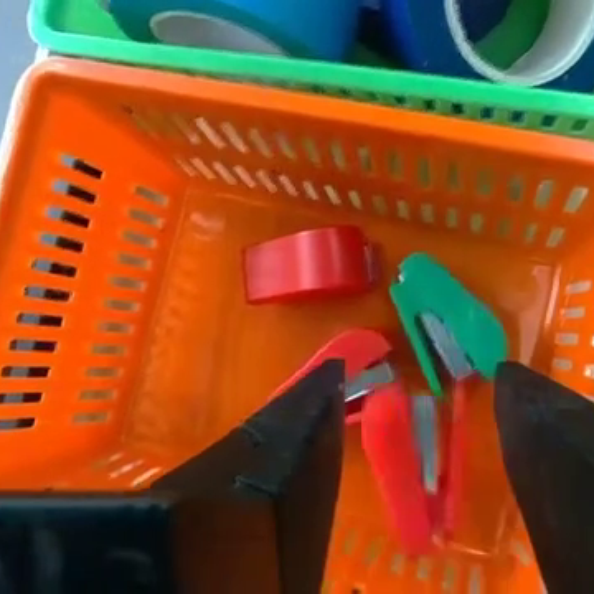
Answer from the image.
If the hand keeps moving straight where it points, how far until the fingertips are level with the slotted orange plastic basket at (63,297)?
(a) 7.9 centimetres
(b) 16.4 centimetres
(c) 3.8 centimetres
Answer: c
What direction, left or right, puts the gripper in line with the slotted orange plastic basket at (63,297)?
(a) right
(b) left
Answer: b
